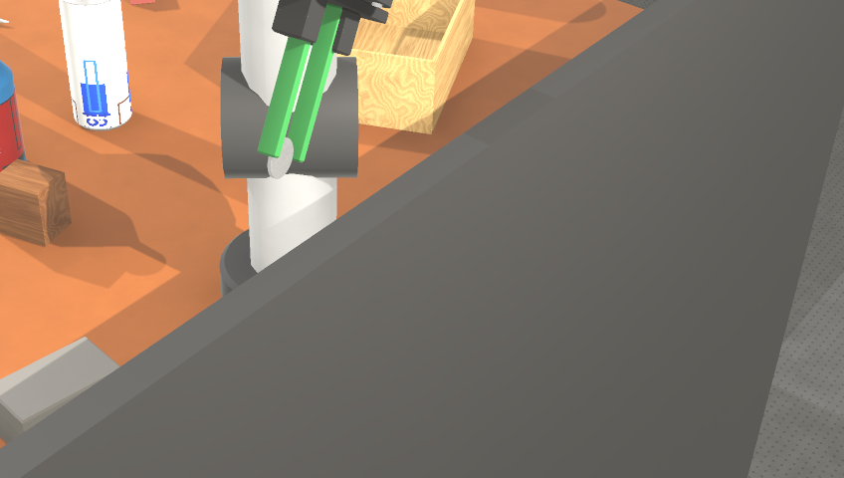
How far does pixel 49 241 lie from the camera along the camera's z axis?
1086 millimetres

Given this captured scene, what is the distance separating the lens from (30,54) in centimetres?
134.6

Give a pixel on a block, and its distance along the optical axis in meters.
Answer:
(33, 202), 1.060 meters

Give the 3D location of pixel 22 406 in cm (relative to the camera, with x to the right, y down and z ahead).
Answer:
(-26.2, 11.0, 87.4)

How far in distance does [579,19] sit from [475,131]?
699 millimetres

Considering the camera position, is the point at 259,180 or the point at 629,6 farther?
the point at 629,6

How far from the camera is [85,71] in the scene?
3.910ft

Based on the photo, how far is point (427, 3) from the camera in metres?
1.40

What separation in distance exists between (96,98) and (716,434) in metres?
0.78

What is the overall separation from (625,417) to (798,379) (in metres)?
1.18

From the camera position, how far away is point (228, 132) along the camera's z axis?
91.1cm

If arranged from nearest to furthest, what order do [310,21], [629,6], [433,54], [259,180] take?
[310,21] → [259,180] → [433,54] → [629,6]

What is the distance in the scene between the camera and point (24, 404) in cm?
87.5

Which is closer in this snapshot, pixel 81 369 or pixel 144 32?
pixel 81 369

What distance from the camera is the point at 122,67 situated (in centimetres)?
120.9

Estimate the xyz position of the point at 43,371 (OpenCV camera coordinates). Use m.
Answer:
(-0.256, 0.090, 0.902)

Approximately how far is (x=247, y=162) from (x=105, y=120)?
1.135 feet

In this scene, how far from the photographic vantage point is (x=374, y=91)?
1.24 m
